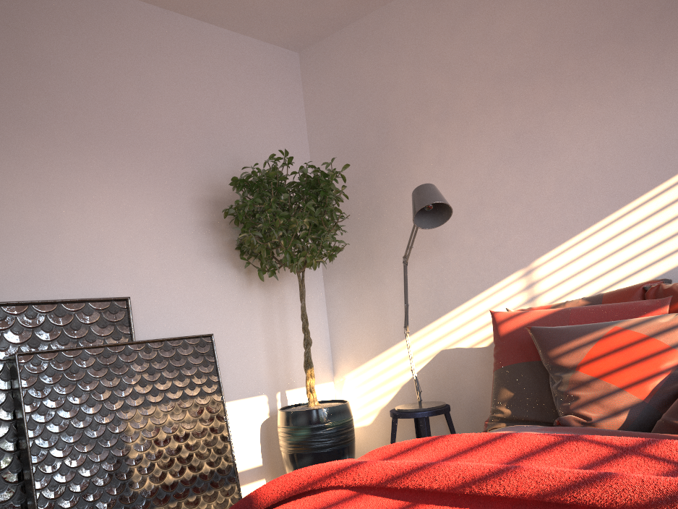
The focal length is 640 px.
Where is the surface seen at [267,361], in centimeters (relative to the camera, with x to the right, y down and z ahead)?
(-44, 66, 392)

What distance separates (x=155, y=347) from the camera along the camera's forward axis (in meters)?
3.21

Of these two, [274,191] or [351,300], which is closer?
[274,191]

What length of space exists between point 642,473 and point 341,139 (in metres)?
3.28

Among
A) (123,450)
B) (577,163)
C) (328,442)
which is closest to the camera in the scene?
(123,450)

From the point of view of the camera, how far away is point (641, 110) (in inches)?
118

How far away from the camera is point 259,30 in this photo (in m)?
4.19

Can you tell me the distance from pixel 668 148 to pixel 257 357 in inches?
96.9

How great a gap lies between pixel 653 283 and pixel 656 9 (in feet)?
4.09

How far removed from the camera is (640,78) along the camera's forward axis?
3.00m

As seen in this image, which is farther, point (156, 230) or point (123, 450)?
point (156, 230)

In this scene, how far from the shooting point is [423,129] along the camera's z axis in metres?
3.83

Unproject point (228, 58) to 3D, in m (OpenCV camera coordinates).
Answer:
(-0.69, -1.22, 4.10)

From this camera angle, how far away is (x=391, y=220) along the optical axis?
399cm

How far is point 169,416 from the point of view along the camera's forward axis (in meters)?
3.14

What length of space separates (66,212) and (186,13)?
1476 millimetres

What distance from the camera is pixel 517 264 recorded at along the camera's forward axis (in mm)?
3400

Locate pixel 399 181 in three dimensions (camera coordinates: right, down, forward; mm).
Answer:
(369, -442, 3954)

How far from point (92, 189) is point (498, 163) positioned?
213cm

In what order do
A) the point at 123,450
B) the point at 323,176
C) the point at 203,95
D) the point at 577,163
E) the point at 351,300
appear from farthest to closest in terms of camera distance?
1. the point at 351,300
2. the point at 203,95
3. the point at 323,176
4. the point at 577,163
5. the point at 123,450

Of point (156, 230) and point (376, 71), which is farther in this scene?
point (376, 71)

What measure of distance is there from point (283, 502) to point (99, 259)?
192 centimetres

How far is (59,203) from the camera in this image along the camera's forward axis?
3152 mm
